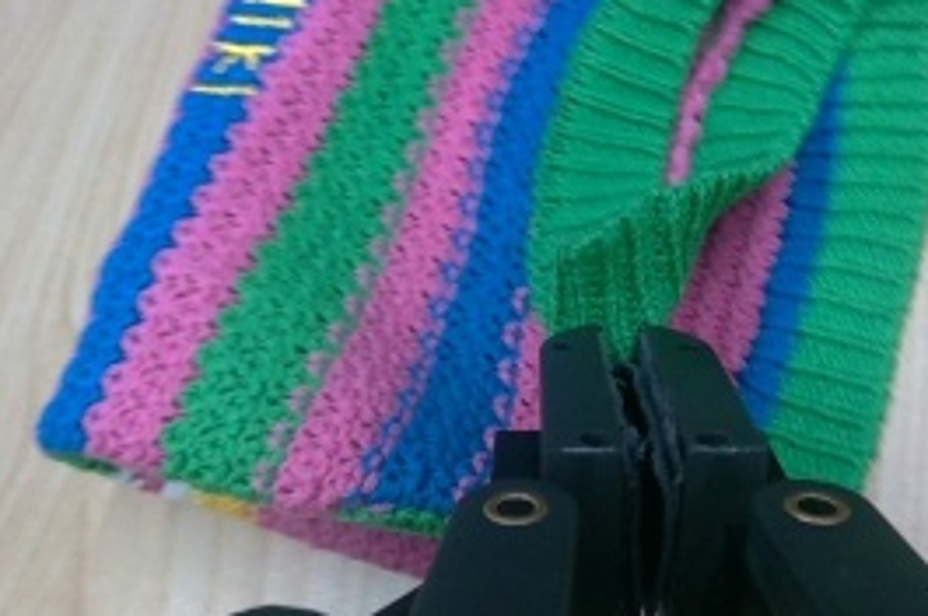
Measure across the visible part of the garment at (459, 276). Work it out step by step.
Real size ≈ 14.3 cm
Edge pixels: (99, 276), (912, 276)
Size in the image = 912 - 99 = 813 px
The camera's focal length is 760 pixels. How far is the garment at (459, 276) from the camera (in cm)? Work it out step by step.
Distance = focal length · real size / size in the image = 760 · 14.3 / 813 = 13.4 cm
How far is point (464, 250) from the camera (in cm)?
13.7
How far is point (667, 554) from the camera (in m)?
0.083
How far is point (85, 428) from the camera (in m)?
0.129
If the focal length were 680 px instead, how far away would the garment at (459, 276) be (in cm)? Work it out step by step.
Distance = focal length · real size / size in the image = 680 · 14.3 / 813 = 12.0 cm
